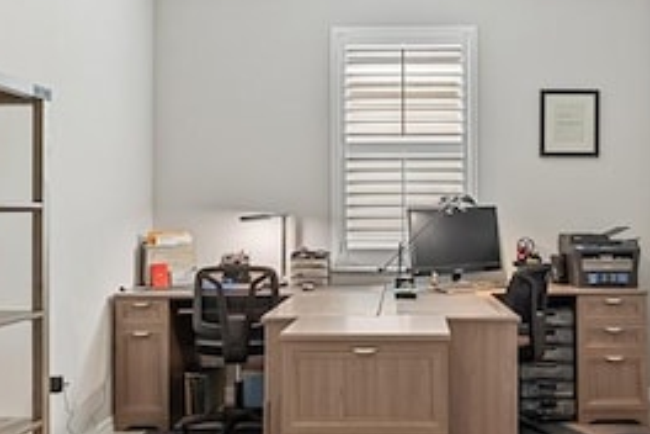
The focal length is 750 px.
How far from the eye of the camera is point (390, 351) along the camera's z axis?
101 inches

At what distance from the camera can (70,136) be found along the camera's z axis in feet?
12.3

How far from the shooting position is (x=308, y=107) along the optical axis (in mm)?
4942

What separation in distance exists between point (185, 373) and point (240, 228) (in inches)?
38.5

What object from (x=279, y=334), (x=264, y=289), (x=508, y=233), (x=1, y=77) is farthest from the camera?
(x=508, y=233)

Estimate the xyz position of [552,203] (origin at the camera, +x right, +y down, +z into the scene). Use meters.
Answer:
(1.49, -0.09, 4.76)

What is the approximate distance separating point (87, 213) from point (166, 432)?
126 cm

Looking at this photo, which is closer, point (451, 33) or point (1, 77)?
point (1, 77)

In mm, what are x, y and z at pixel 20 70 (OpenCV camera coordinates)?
(-1252, -613, 3285)

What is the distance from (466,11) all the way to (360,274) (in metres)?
1.85

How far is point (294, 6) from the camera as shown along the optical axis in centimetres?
493

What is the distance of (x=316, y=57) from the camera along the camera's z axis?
493 centimetres

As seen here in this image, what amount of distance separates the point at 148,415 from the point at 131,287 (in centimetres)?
77

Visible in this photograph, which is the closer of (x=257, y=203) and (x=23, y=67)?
(x=23, y=67)

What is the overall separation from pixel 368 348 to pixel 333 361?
0.13 m

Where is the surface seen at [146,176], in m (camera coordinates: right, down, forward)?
(-1.11, -0.26, 4.90)

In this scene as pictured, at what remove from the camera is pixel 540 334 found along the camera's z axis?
365cm

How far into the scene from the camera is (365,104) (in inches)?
193

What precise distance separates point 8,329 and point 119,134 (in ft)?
5.14

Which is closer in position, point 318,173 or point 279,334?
point 279,334

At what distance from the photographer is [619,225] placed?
15.4 ft

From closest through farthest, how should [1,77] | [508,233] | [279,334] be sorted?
[1,77] < [279,334] < [508,233]

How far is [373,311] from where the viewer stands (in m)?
3.23
